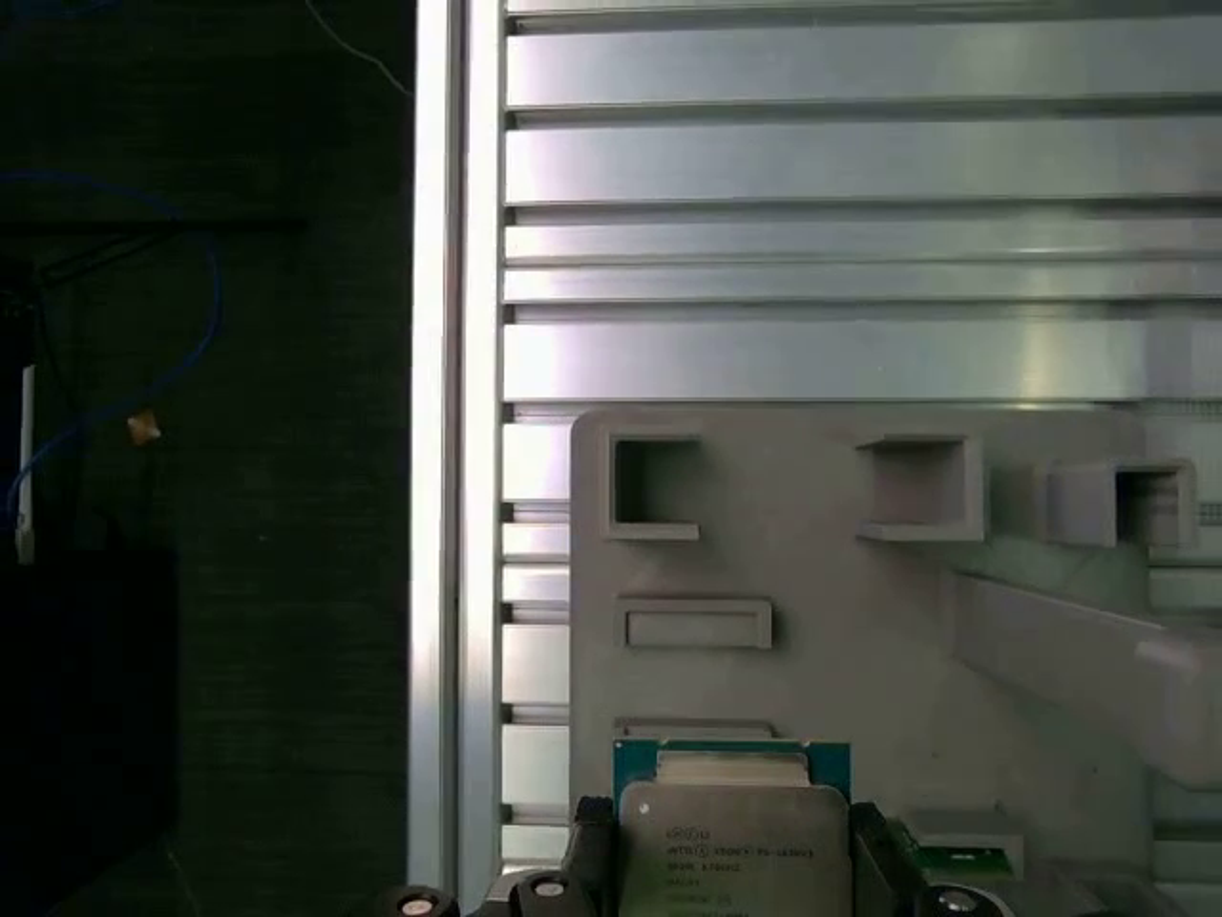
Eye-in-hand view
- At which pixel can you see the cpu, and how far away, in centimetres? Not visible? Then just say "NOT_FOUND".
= (736,841), 11.6 cm
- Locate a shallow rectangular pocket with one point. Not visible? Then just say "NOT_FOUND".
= (695,623)
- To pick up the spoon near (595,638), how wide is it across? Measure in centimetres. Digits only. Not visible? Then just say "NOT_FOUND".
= NOT_FOUND
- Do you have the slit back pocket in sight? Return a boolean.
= False
